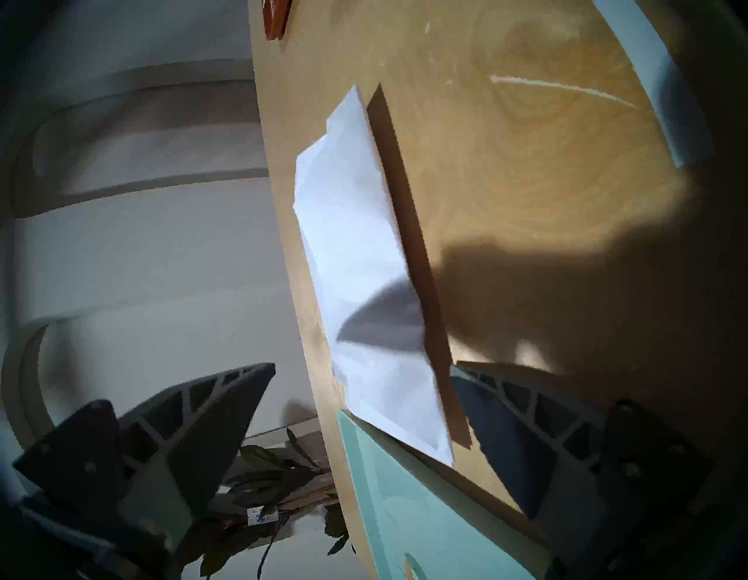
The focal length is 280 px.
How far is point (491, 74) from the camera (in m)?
0.077
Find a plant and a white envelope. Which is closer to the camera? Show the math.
Plant: at (216, 536), depth ≈ 90.6 cm
White envelope: at (370, 307), depth ≈ 12.9 cm
Comparison: 12.9 < 90.6
Answer: white envelope
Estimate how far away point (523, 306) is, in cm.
8.6
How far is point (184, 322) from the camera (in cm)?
134.6
